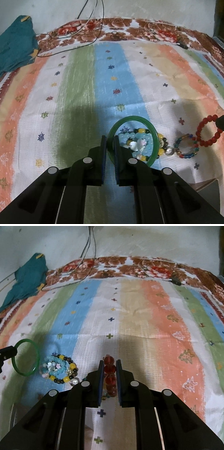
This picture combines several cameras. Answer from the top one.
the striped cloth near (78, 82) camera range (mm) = 315
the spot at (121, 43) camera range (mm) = 478
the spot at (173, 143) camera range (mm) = 207
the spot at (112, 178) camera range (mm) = 174
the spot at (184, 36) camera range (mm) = 563
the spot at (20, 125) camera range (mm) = 227
